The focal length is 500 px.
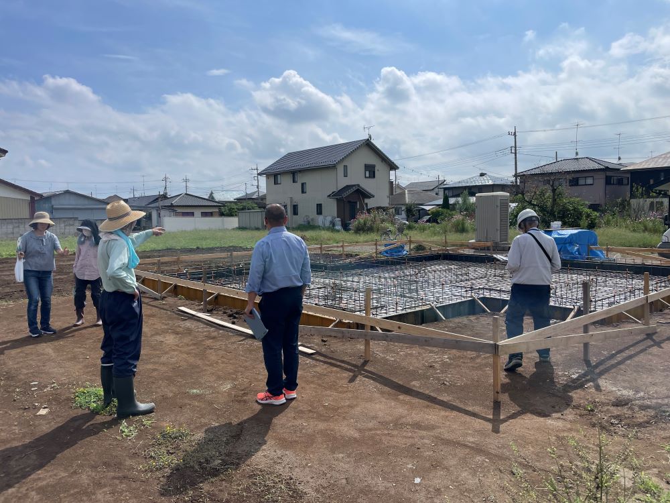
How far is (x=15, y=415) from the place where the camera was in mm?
3844

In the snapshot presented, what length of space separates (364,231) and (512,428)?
23008 mm

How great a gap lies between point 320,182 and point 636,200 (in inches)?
725

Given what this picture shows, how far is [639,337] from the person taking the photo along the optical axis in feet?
19.7

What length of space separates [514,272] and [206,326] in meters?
4.05

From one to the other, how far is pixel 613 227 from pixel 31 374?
74.0 ft

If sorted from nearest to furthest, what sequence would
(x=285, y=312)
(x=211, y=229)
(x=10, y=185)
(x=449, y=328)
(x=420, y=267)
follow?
1. (x=285, y=312)
2. (x=449, y=328)
3. (x=420, y=267)
4. (x=10, y=185)
5. (x=211, y=229)

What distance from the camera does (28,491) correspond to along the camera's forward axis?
2766 millimetres

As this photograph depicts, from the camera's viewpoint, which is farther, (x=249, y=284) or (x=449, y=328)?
(x=449, y=328)

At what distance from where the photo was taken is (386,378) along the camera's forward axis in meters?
4.68

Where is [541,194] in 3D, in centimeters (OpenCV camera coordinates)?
(1035, -288, 2525)

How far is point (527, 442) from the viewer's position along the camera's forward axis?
3.30 meters

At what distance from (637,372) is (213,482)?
4.09 metres

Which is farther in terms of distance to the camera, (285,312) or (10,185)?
(10,185)

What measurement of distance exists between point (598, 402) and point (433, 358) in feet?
5.32

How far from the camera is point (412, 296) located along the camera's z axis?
7.99 metres

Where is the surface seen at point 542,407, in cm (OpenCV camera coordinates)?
(166, 125, 402)

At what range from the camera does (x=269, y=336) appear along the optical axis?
3881 millimetres

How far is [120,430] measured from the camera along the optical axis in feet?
11.6

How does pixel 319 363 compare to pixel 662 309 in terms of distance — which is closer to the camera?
pixel 319 363

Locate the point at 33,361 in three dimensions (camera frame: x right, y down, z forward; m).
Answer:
(-3.15, 1.14, 5.24)

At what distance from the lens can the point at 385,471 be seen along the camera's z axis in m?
2.92

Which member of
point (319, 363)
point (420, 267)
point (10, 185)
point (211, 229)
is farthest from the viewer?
point (211, 229)
